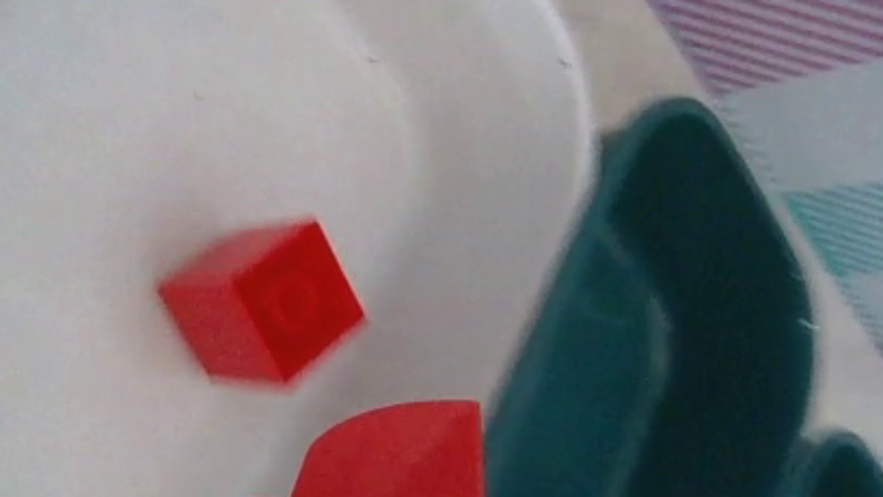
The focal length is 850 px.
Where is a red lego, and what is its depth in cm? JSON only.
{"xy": [264, 299], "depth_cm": 20.6}
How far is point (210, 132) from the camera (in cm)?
24.3
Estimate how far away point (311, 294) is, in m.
0.21
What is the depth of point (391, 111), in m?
0.28
